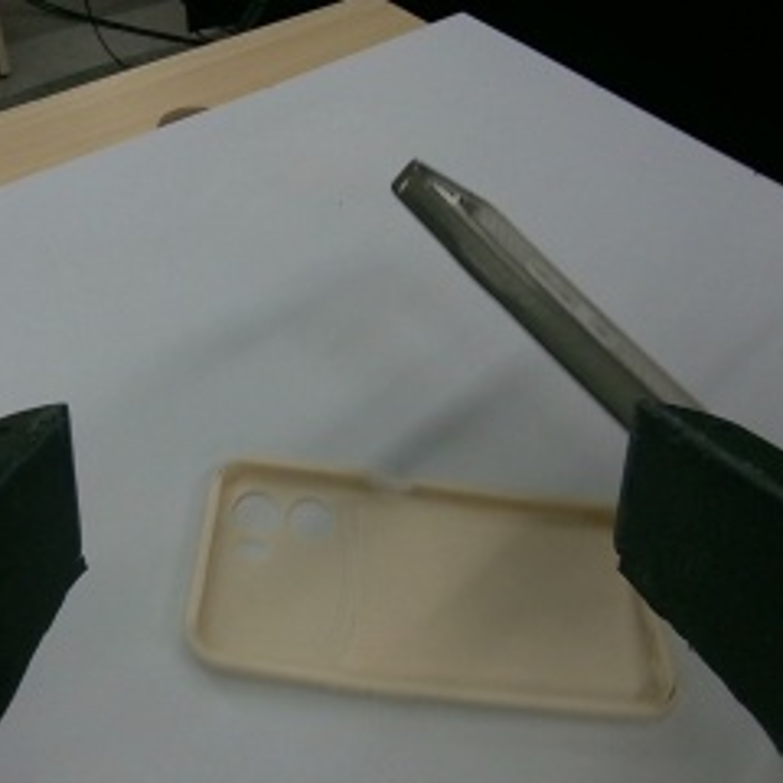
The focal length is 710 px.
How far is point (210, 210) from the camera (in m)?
0.385
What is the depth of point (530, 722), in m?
0.238
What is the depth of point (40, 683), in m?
0.231
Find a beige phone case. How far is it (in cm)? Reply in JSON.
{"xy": [429, 592], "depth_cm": 26.2}
